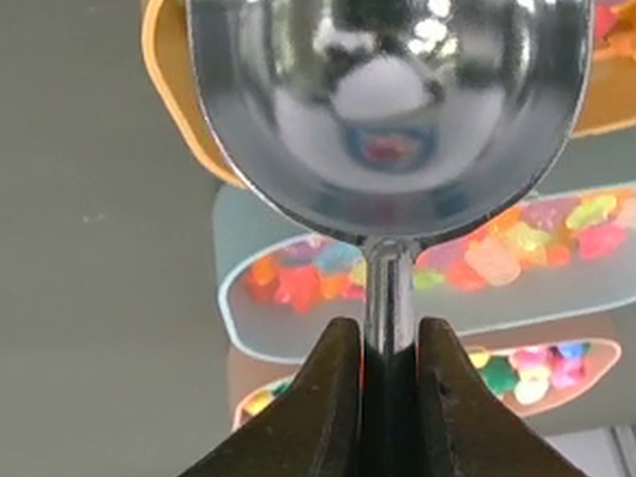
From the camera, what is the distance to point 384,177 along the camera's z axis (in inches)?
4.96

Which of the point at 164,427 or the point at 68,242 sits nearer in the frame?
the point at 68,242

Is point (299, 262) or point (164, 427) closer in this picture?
point (299, 262)

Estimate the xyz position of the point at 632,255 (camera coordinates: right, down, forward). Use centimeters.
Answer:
(13.5, 0.8, 35.6)

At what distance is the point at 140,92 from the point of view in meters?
0.264

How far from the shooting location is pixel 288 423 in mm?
101

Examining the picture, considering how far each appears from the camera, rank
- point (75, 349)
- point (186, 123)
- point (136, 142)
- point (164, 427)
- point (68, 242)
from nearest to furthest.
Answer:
1. point (186, 123)
2. point (136, 142)
3. point (68, 242)
4. point (75, 349)
5. point (164, 427)

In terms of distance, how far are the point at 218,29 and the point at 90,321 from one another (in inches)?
11.04

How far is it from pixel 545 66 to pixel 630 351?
466mm

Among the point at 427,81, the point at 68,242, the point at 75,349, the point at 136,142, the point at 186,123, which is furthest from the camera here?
the point at 75,349

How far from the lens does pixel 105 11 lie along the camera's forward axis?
0.234 meters

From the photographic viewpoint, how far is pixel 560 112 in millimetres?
123

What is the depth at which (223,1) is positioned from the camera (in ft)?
0.402

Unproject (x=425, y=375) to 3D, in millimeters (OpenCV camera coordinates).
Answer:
(16, 20, 122)

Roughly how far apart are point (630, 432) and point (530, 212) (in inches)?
19.30

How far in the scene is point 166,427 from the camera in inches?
20.05

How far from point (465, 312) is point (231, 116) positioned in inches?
9.61

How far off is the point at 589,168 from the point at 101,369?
10.27 inches

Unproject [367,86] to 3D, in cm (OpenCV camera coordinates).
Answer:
(0.7, -2.2, 12.2)

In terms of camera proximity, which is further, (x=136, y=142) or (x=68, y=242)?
(x=68, y=242)

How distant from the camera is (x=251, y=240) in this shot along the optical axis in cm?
27.4

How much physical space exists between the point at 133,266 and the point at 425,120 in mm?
244

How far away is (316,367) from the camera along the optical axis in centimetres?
12.3
